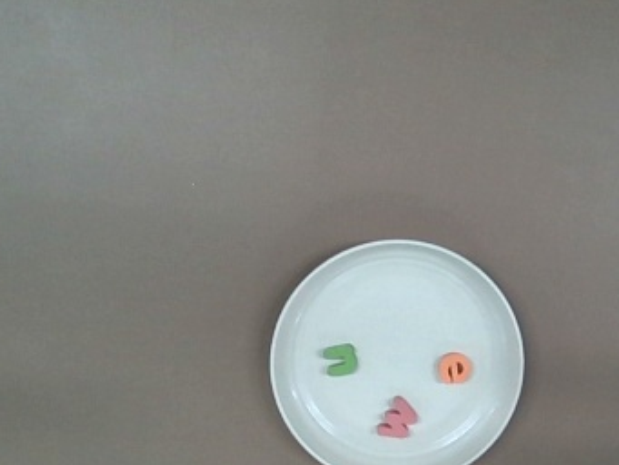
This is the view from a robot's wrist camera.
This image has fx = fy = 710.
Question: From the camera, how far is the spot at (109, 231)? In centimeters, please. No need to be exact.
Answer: The spot at (109, 231) sits about 58 centimeters away.

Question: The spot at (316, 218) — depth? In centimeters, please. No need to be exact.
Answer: About 56 centimeters.

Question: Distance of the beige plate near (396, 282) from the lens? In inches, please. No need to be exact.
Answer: Depth: 22 inches.

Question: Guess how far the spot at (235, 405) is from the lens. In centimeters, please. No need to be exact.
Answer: I'd say 58 centimeters.

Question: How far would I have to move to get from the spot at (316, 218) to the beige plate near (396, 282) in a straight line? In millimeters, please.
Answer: They're about 80 millimeters apart.

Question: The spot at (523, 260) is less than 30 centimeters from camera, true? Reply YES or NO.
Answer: NO

